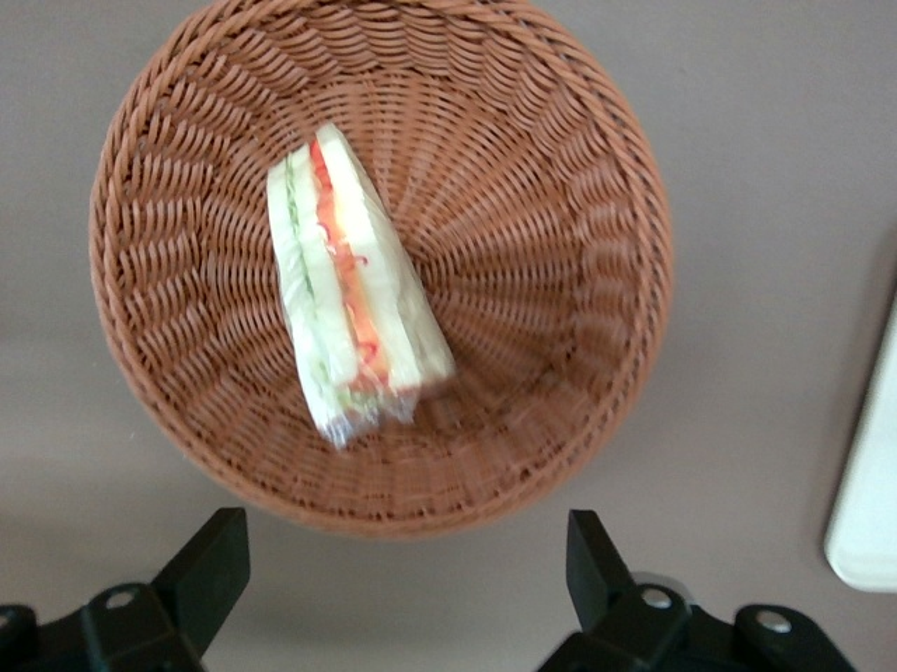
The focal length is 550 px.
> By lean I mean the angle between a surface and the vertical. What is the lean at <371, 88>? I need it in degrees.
79
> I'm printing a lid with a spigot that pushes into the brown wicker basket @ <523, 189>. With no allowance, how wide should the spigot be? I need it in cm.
27.5
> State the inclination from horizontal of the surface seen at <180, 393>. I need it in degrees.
63
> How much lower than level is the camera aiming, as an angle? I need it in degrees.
74
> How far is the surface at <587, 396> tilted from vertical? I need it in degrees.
25
